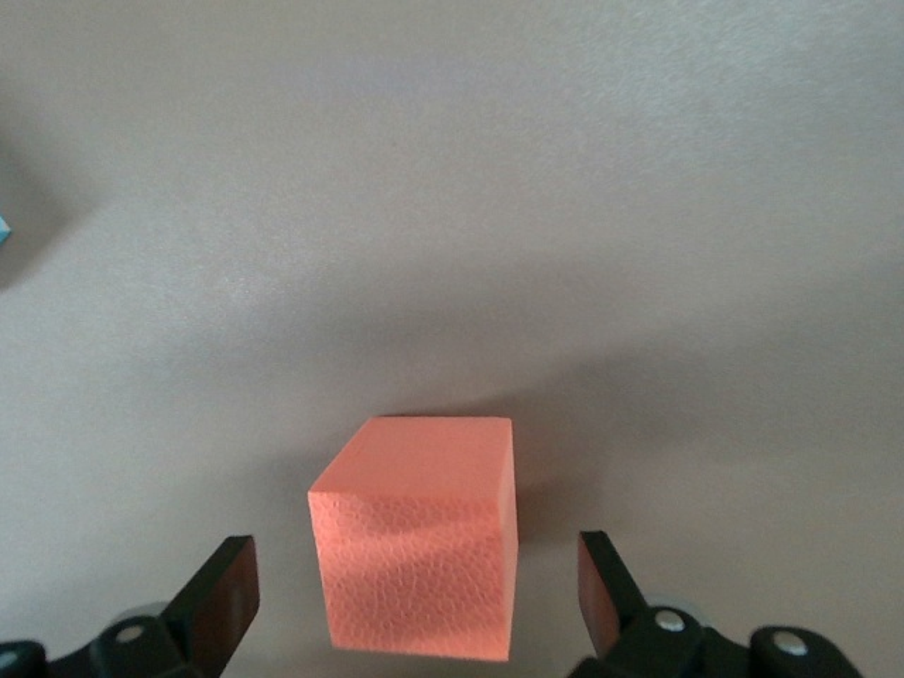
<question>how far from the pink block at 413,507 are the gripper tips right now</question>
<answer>Roughly 10 mm</answer>
